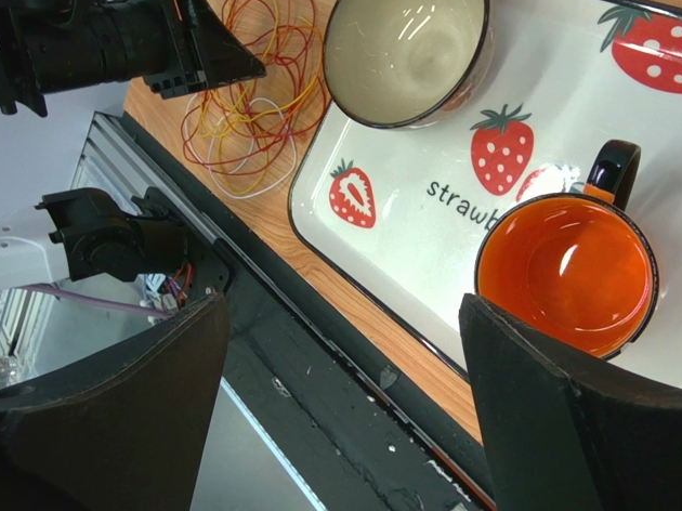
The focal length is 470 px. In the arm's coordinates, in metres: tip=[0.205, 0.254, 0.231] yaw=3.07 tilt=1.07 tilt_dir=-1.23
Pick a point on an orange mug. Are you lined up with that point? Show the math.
Orange mug: at (567, 273)
Spot straight below the gripper: (517, 288)
Gap right in the image ≈ 0.024 m
Gap up in the image ≈ 0.010 m
Image right, in the arm's axes = (cos(yaw), sin(yaw)) = (cos(3.07), sin(3.07)) = (-0.997, 0.072)
Image up, in the arm's axes = (-sin(yaw), cos(yaw)) = (-0.072, -0.997)
Move = gap right * image right + gap up * image up = 0.024 * (-0.997, 0.072) + 0.010 * (-0.072, -0.997) = (-0.025, -0.008) m
Target = tip + move = (0.205, 0.254) + (-0.025, -0.008) = (0.180, 0.246) m
Length of the move = sqrt((-0.025)^2 + (-0.008)^2) = 0.026 m
Lined up (within 0.02 m)? 0.026 >= 0.02, so no
